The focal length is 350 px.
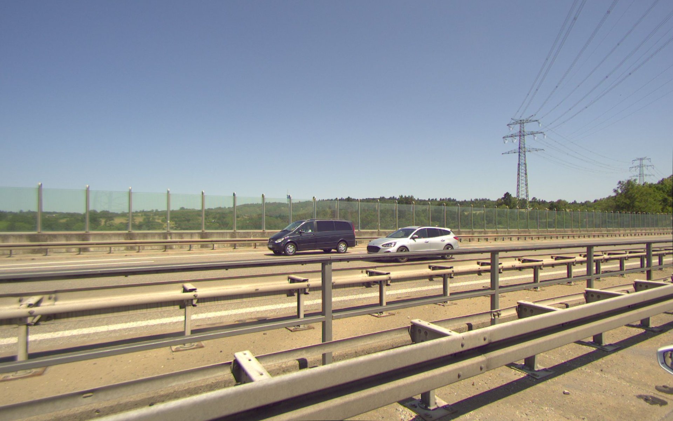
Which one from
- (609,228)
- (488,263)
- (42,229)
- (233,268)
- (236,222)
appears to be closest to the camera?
(488,263)

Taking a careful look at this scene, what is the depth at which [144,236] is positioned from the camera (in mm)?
20273

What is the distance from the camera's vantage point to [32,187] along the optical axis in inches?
702

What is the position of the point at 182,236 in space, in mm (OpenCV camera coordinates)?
(-9149, 1325, 20191)

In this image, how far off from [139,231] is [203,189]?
14.4 ft

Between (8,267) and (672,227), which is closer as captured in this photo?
(8,267)

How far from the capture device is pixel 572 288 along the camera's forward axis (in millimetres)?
6896

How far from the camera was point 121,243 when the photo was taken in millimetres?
19633

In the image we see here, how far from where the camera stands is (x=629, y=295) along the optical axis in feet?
20.4

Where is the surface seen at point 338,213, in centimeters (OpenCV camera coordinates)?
(-4, 7, 2716)

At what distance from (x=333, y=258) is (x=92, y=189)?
47.3 feet

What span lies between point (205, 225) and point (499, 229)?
100.0 feet

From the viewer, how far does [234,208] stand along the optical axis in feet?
76.2

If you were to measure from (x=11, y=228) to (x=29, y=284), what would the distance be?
42.7 feet

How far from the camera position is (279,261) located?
1339 centimetres

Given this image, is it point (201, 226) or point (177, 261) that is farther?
point (201, 226)

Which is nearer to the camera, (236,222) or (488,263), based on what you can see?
(488,263)

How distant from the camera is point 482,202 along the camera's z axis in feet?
120

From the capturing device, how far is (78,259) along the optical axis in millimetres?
14697

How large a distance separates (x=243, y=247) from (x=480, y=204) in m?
26.2

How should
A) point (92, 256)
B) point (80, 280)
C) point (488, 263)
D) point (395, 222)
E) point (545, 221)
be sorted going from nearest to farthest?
point (488, 263) < point (80, 280) < point (92, 256) < point (395, 222) < point (545, 221)

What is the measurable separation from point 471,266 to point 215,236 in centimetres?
1808

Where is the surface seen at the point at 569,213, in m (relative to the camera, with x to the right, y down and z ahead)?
(30.57, 0.00, 45.82)
